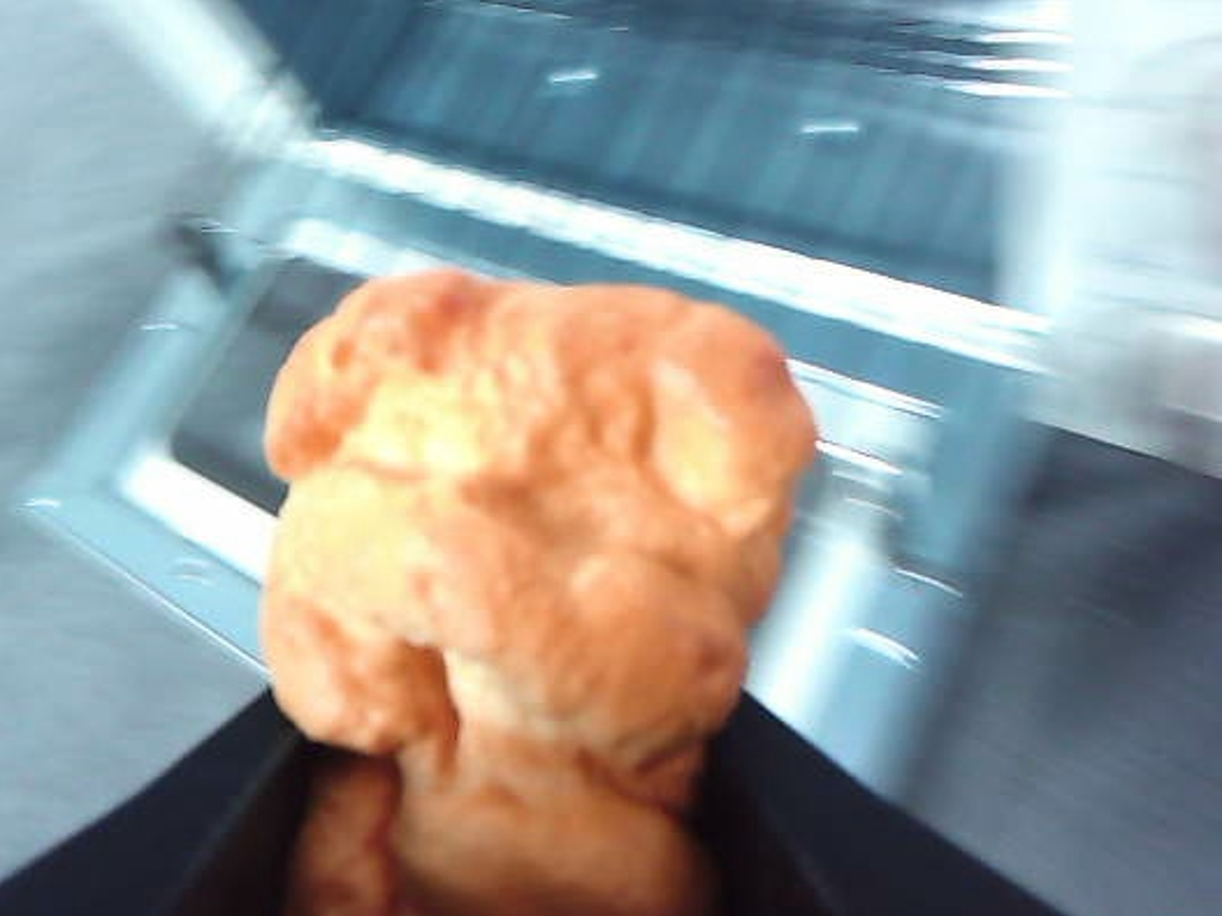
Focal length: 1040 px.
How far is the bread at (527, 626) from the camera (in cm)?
9.0
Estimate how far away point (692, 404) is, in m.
0.089
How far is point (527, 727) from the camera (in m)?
0.082
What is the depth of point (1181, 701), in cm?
25.7
